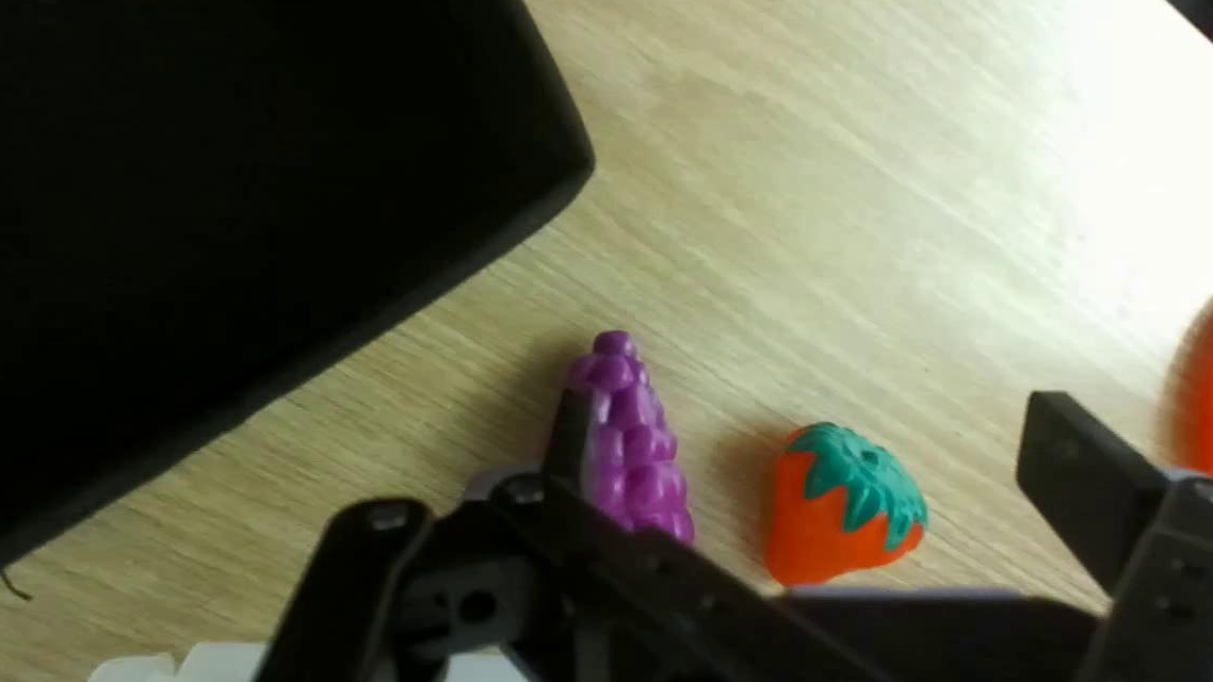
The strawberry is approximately 4 cm in width.
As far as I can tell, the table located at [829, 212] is 25 cm from the camera.
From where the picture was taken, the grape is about 20 cm away.
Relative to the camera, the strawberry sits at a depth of 21 cm.
